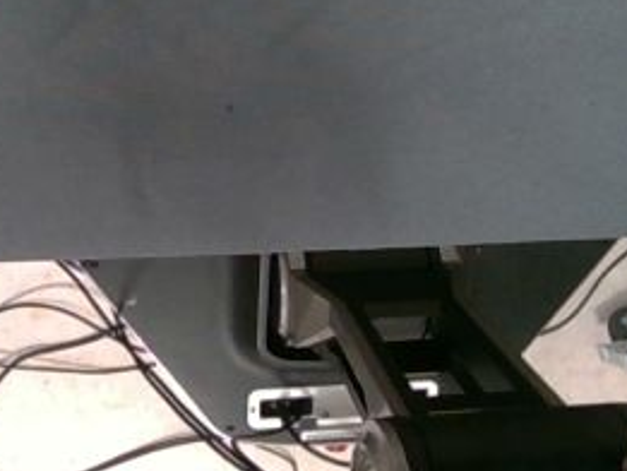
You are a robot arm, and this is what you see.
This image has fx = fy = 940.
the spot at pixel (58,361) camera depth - 134.0 cm
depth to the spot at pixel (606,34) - 23.8 cm
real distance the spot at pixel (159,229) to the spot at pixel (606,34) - 12.1 cm
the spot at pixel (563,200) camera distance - 26.2 cm
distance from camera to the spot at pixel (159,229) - 24.4 cm
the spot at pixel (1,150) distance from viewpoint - 22.3 cm
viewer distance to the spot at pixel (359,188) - 24.8 cm
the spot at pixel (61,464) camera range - 145.4 cm
